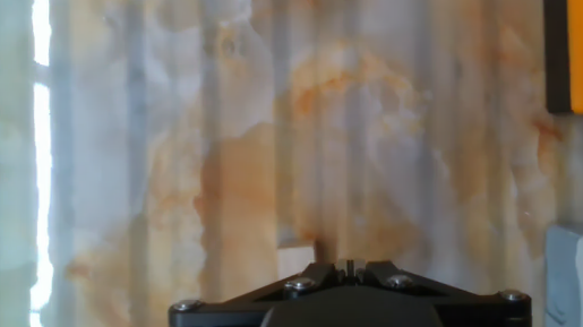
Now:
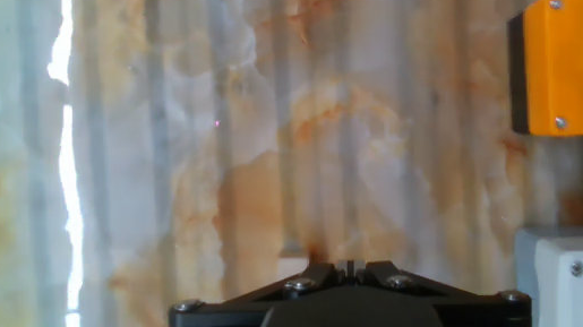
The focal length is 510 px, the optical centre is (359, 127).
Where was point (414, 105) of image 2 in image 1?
[434, 77]
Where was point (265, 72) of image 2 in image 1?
[261, 31]
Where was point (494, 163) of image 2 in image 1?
[523, 147]
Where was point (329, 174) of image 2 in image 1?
[332, 153]
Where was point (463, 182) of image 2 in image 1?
[487, 168]
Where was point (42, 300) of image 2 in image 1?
out of view
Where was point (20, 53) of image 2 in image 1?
out of view
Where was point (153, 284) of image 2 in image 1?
[120, 274]
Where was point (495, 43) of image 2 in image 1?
[529, 8]
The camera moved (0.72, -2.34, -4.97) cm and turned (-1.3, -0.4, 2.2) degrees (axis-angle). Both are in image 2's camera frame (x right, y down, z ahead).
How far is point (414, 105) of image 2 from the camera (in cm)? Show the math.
Same point in image 1: (434, 77)
Lens distortion: small
Without the rotation = (434, 77) rotated by (1.3, 0.4, -2.2) degrees = (436, 62)
Shift in y = 62 - 105 = -43 px
Pixels from centre = 62 - 127 = -65 px
Depth = (focal length · move down - pixels from centre · move ahead) / shift = (510 · (-2.34) - (-65) · (-4.97)) / (-43) = (-1193.4 - 323.05) / (-43) = -1516.45 / (-43) = 35.3 cm
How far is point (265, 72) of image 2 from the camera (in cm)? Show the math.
Same point in image 1: (261, 31)
Lens distortion: small
Without the rotation = (261, 31) rotated by (1.3, 0.4, -2.2) degrees = (260, 23)
Shift in y = 23 - 72 = -49 px
Pixels from centre = 23 - 127 = -104 px
Depth = (focal length · move down - pixels from centre · move ahead) / shift = (510 · (-2.34) - (-104) · (-4.97)) / (-49) = (-1193.4 - 516.88) / (-49) = -1710.28 / (-49) = 34.9 cm
